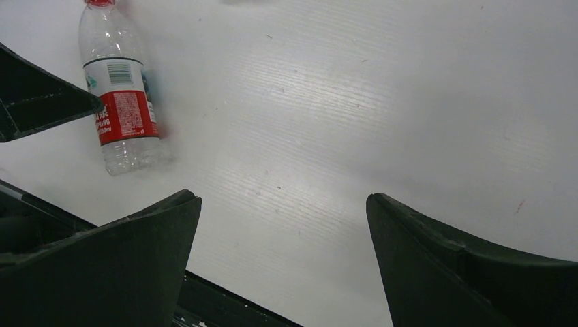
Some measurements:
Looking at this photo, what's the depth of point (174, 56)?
0.359 m
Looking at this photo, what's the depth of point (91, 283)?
0.068 m
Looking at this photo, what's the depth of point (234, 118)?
0.345 m
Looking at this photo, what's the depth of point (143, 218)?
0.100 m
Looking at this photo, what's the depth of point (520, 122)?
0.275 m
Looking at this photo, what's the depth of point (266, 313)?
0.351 m
